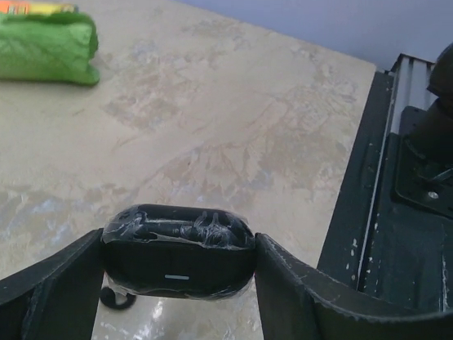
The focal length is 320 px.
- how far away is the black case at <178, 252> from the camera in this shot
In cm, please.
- 12.5 centimeters
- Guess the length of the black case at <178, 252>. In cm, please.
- 6.4 centimeters
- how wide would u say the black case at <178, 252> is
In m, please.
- 0.038 meters
